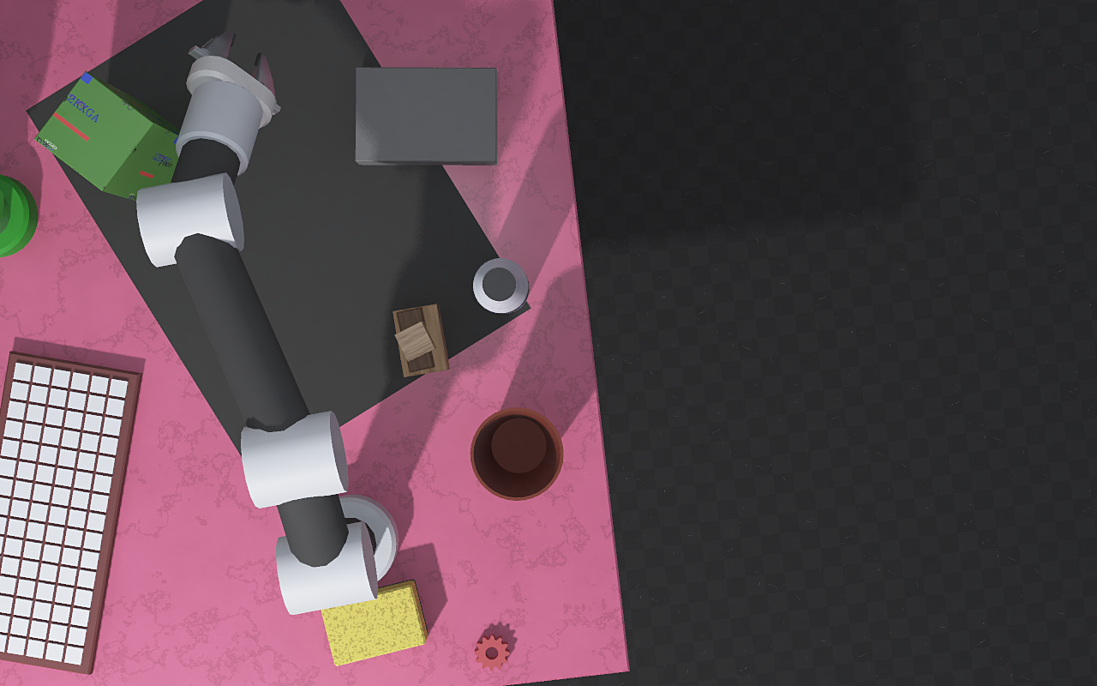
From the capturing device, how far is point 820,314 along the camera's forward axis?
2.21 m

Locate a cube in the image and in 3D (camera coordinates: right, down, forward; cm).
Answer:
[415, 341], at (-12.5, -0.1, 149.9)

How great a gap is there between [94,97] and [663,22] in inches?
39.85

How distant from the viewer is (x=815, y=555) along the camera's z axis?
7.249 feet

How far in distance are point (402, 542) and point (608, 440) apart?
0.67 metres

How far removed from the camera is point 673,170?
7.230ft

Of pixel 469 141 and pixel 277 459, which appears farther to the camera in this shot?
pixel 469 141

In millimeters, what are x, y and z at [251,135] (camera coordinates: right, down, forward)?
(-266, -185, 1430)

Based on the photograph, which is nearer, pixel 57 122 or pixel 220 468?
pixel 57 122

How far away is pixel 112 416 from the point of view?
1.57 m

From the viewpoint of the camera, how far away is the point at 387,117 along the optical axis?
1.54 metres

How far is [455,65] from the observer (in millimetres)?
1580

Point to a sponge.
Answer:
(376, 624)

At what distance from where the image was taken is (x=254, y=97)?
1.44m

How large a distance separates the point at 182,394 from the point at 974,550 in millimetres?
1162

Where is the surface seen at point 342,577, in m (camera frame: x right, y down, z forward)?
(-0.176, 0.200, 1.366)

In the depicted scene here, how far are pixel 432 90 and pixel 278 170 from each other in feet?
0.57

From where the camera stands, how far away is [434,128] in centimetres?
154.4

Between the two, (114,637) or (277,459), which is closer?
(277,459)
